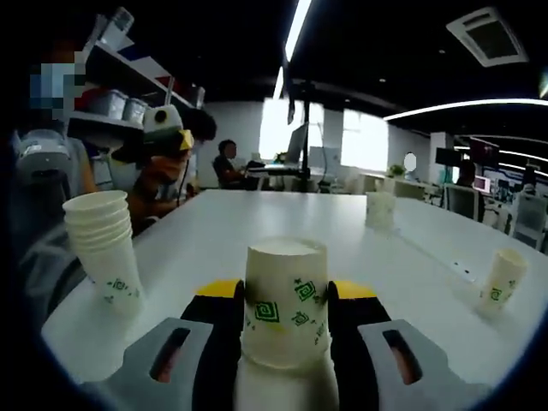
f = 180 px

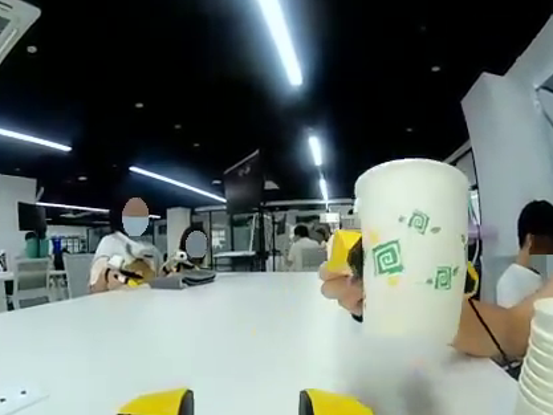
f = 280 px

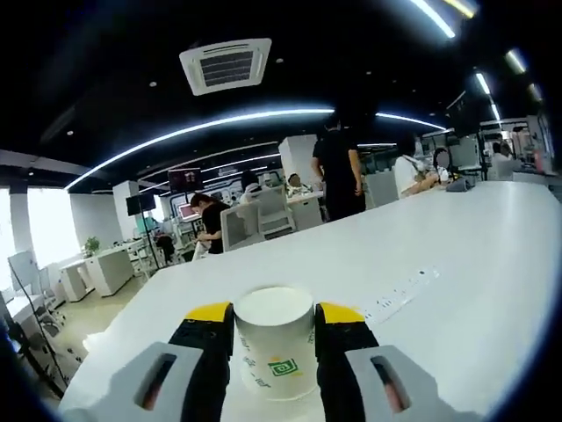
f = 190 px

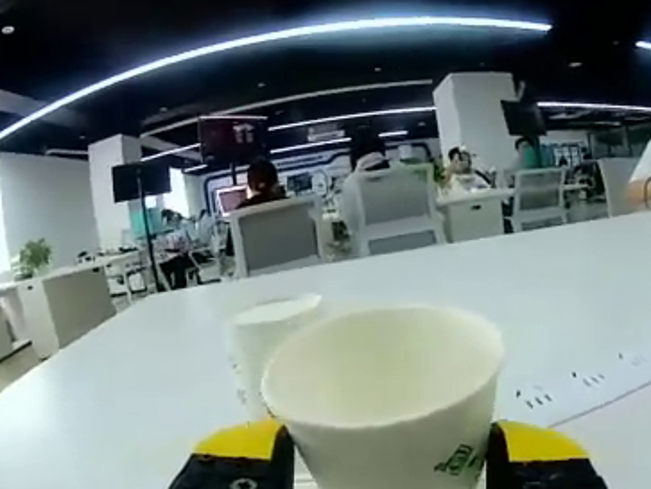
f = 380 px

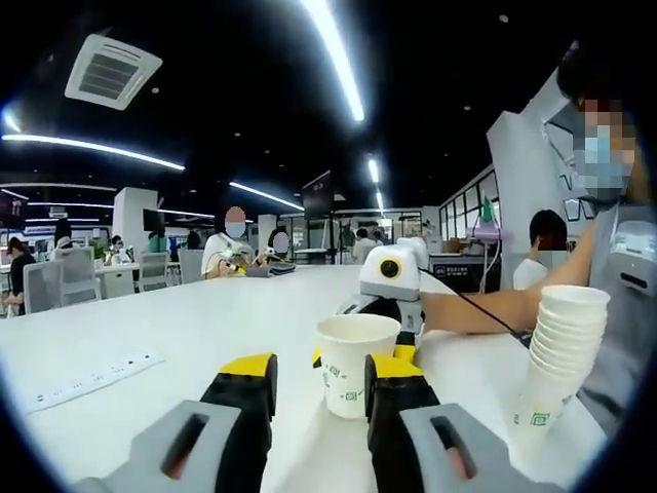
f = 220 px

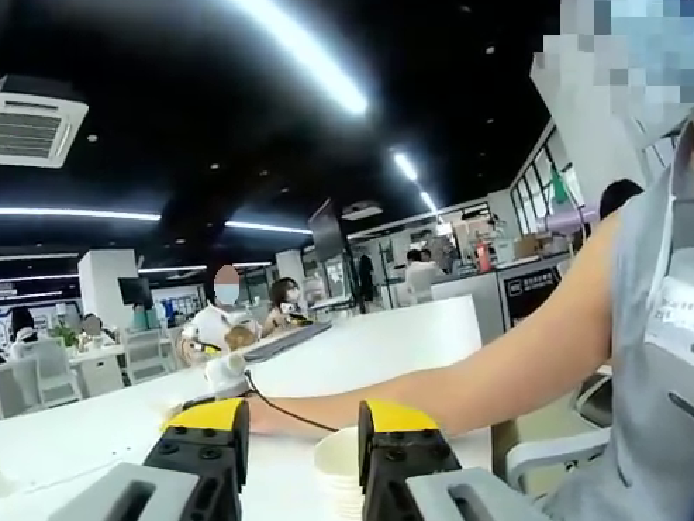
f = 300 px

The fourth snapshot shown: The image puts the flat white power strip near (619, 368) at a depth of 7.1 inches.
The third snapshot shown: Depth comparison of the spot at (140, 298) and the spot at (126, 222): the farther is the spot at (126, 222).
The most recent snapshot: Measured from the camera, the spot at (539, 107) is 131.1 inches away.
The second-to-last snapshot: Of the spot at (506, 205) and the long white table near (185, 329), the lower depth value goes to the long white table near (185, 329).
